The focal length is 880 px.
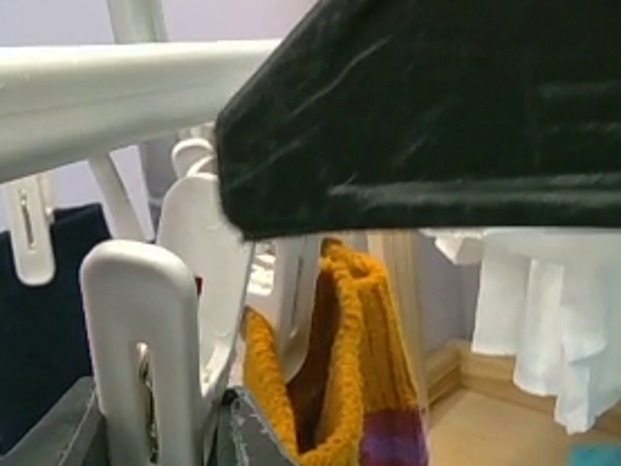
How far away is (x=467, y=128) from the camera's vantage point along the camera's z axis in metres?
0.083

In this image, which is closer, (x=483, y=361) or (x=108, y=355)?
(x=108, y=355)

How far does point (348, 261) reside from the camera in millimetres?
195

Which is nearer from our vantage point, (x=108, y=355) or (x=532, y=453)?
(x=108, y=355)

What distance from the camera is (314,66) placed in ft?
0.280

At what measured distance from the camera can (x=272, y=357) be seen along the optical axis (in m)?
0.170

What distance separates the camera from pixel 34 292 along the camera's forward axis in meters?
0.335

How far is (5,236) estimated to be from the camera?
337mm

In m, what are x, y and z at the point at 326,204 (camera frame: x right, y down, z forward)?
(0.001, -0.003, 0.086)

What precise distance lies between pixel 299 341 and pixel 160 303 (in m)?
0.073

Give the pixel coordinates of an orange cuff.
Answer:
[368,390]

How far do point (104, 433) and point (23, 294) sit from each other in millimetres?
226

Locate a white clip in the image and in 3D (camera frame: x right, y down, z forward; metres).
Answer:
[149, 366], at (-0.022, 0.018, 0.117)

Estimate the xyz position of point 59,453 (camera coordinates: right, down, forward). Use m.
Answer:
(-0.031, 0.027, 0.104)

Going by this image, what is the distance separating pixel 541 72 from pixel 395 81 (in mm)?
13

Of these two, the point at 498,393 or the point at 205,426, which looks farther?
the point at 498,393

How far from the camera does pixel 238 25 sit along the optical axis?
2.079 ft

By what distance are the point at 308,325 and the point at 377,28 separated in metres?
0.106

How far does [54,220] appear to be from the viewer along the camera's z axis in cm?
33.9
